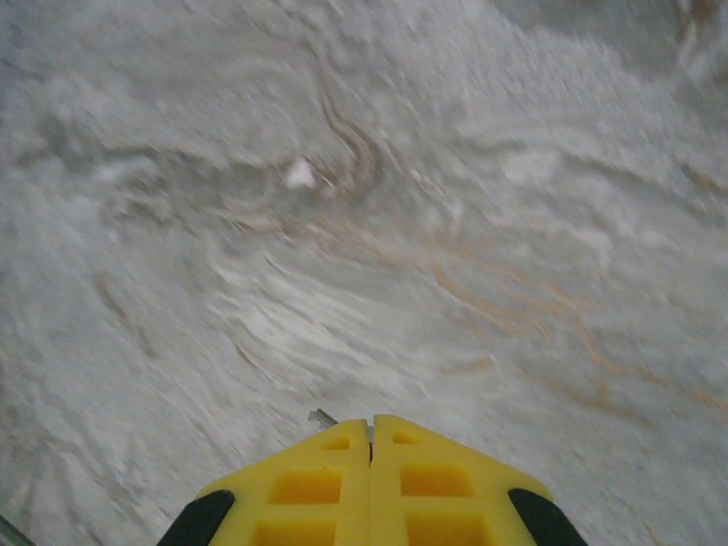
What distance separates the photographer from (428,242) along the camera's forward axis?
0.702 feet

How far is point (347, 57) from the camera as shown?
0.862ft

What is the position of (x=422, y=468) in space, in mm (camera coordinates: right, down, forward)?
(9, 31, 72)

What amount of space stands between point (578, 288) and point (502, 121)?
0.08 meters

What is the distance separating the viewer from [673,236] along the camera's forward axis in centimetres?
16.1

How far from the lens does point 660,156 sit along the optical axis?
6.62 inches

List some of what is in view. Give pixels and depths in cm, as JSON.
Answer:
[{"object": "key", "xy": [323, 418], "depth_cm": 22.9}]

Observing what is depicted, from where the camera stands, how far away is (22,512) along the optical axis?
369 mm

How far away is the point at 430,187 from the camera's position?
21.8 cm

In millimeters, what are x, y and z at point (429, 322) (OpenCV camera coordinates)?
(30, 23, 206)

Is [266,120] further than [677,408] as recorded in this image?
Yes

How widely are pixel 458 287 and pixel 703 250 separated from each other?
9.1 centimetres

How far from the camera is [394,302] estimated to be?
8.59 inches

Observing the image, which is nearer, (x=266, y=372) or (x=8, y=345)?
(x=266, y=372)

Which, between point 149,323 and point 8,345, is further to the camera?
point 8,345

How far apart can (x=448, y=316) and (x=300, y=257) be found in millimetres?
96

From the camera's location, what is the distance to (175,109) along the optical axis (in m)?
0.35

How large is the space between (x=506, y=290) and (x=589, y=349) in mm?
40
